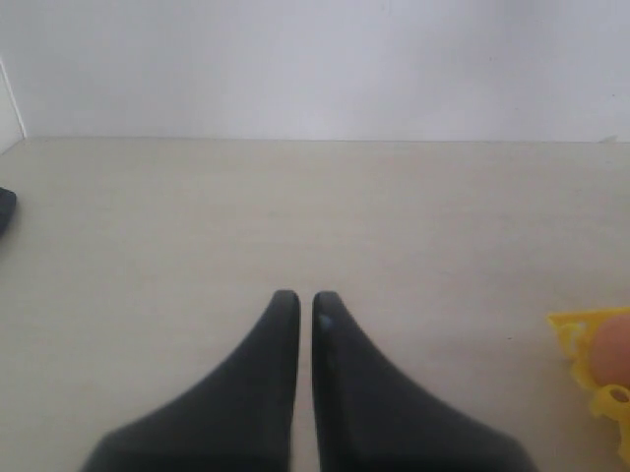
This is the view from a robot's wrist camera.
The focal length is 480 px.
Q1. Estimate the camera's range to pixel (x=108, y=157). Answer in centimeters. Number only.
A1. 66.1

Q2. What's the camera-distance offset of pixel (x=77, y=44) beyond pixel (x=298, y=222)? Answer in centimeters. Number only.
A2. 13.4

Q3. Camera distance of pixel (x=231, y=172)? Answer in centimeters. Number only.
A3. 61.4

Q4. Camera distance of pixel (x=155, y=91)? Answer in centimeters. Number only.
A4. 67.5

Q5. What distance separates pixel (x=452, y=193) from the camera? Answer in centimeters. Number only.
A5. 55.4

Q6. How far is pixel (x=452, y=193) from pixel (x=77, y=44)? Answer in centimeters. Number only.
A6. 51.9

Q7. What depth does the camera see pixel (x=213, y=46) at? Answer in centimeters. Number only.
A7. 63.0

